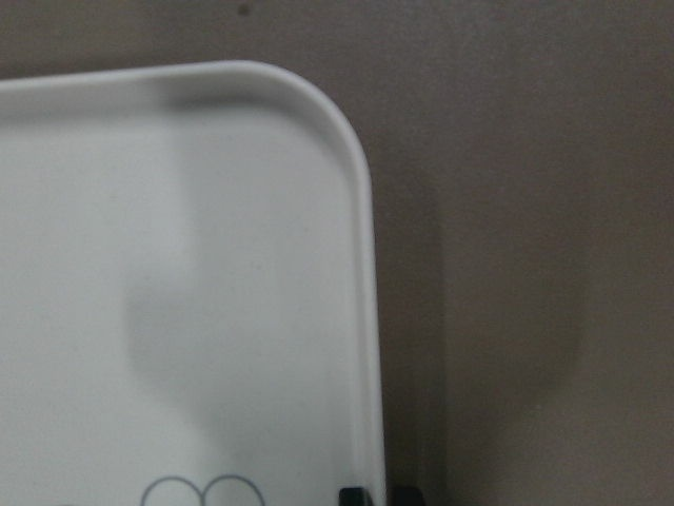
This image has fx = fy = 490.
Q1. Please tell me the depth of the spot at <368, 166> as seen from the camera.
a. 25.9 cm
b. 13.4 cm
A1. b

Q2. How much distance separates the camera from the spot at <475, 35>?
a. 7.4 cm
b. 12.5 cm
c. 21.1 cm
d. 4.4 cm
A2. b

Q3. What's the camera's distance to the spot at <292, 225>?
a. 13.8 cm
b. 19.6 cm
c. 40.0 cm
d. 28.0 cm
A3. a

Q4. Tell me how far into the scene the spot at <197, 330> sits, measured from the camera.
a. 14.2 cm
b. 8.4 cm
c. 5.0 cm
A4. a

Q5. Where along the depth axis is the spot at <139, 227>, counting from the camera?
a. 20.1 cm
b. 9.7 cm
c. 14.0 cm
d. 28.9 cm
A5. c

